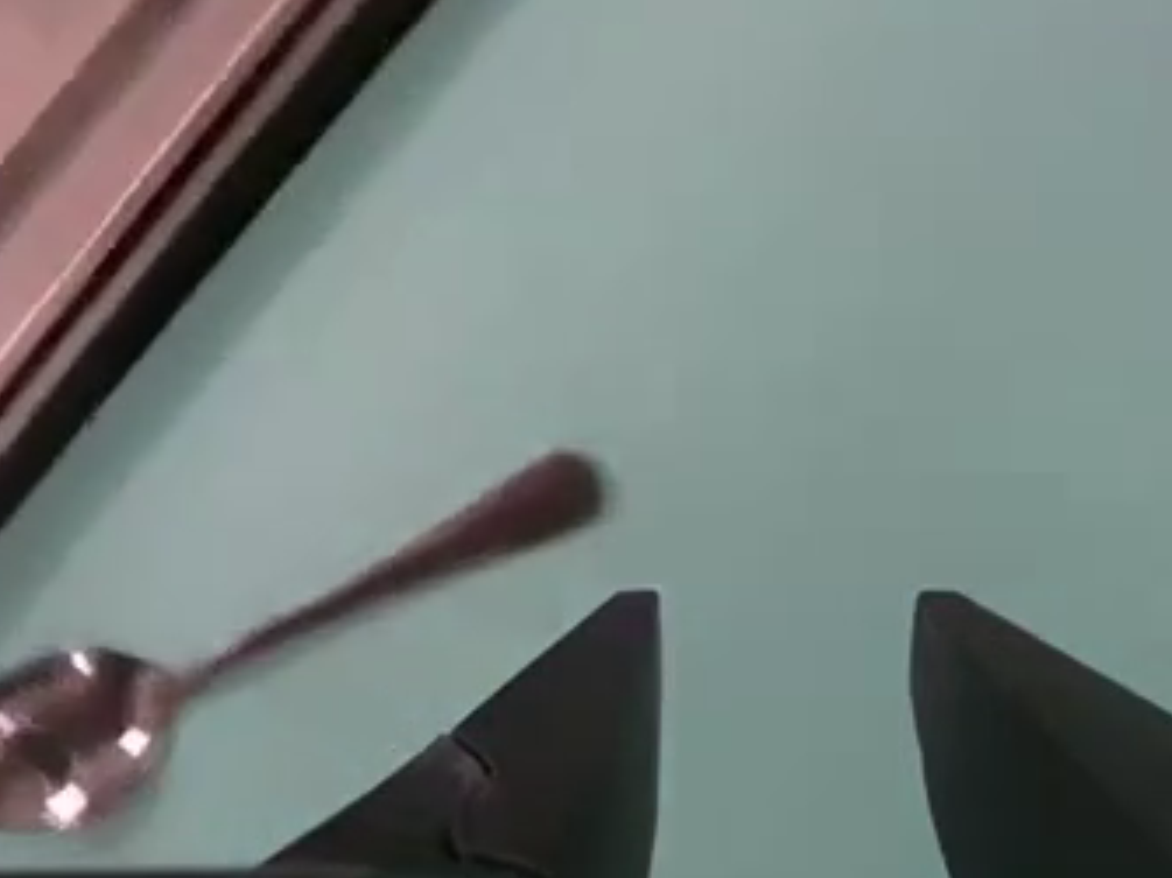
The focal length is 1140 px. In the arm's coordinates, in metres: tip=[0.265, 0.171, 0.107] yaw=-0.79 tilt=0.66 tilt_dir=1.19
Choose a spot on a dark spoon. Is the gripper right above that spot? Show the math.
Dark spoon: at (239, 659)
Spot straight below the gripper: (920, 682)
Offset right in the image ≈ -0.154 m
Offset up in the image ≈ 0.008 m
Image right, in the arm's axes = (cos(yaw), sin(yaw)) = (cos(-0.79), sin(-0.79)) = (0.704, -0.710)
Image up, in the arm's axes = (-sin(yaw), cos(yaw)) = (0.710, 0.704)
Move = offset right · image right + offset up · image up = -0.154 · (0.704, -0.710) + 0.008 · (0.710, 0.704) = (-0.103, 0.115) m
New position = tip + move = (0.265, 0.171) + (-0.103, 0.115) = (0.162, 0.286) m
Length of the move = √((-0.103)² + 0.115²) = 0.154 m
Lined up (within 0.02 m)? 0.154 ≥ 0.02, so no
